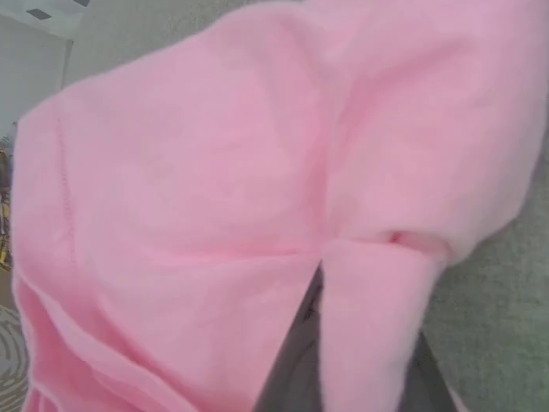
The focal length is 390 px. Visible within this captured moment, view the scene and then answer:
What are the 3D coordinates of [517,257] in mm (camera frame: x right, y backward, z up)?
(56, -82, -12)

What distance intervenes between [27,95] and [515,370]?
2154 millimetres

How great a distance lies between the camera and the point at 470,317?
0.089 metres

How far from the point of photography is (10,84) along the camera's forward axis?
1830mm

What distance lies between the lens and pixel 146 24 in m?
0.280

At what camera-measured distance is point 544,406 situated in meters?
0.075

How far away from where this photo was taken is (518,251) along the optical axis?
8.2cm

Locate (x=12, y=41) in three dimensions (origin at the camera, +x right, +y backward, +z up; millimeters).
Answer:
(-1046, -1757, 663)

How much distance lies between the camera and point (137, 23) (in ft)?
0.964

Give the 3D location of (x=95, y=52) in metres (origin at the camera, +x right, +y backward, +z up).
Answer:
(-0.153, -0.373, 0.133)

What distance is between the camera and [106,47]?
0.349 m

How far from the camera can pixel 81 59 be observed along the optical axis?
0.426 meters

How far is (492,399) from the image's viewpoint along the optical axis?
0.274 ft
